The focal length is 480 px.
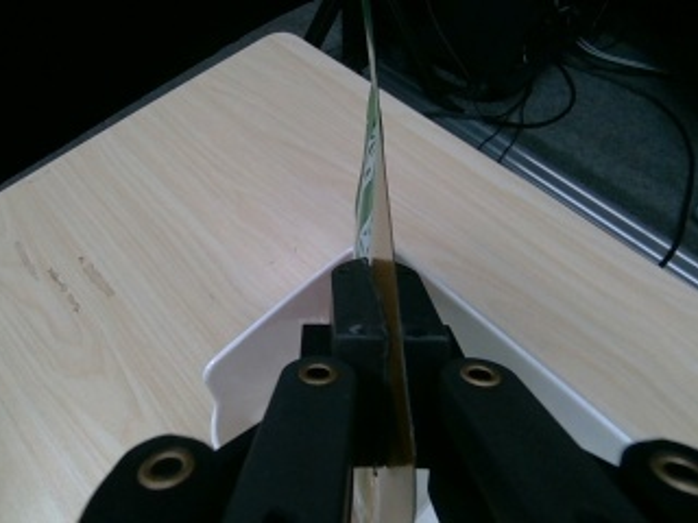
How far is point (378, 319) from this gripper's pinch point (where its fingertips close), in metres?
0.03

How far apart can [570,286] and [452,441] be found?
32.5cm

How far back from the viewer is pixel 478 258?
369 mm

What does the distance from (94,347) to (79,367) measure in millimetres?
16

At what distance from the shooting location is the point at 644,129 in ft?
4.50

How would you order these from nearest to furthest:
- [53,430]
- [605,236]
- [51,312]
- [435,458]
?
[435,458], [53,430], [51,312], [605,236]

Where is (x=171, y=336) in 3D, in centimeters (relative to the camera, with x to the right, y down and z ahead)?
(-12.9, 5.5, 33.7)

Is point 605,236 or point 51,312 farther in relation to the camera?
point 605,236

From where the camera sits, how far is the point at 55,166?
422 mm

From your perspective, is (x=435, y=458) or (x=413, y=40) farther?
(x=413, y=40)

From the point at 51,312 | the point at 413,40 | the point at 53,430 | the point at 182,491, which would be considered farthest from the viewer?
the point at 413,40

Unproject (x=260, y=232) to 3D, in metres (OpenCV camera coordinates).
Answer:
(-0.072, -0.024, 0.384)

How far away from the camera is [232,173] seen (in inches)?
16.36

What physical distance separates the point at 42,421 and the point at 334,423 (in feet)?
1.09

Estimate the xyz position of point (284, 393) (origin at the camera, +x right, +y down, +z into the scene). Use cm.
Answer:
(-0.9, 1.8, 6.6)

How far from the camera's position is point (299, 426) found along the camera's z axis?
2.35 inches

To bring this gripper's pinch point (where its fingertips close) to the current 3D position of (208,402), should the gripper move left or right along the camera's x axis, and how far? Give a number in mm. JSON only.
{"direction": "left", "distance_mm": 97}

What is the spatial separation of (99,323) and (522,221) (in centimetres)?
33.7

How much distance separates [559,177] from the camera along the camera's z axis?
1.29 m

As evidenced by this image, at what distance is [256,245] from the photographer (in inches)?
14.85

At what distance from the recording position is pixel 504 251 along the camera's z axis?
372mm

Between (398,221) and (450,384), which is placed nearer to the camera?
(450,384)

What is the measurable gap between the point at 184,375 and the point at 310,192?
18.0cm

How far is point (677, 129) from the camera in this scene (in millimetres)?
1373

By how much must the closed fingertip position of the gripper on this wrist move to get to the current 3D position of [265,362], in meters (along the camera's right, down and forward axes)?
(-0.051, 0.052, 0.158)

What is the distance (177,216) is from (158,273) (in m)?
0.06

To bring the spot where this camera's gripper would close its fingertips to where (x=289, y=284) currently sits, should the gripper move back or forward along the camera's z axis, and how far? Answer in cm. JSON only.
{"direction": "forward", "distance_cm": 24.7}
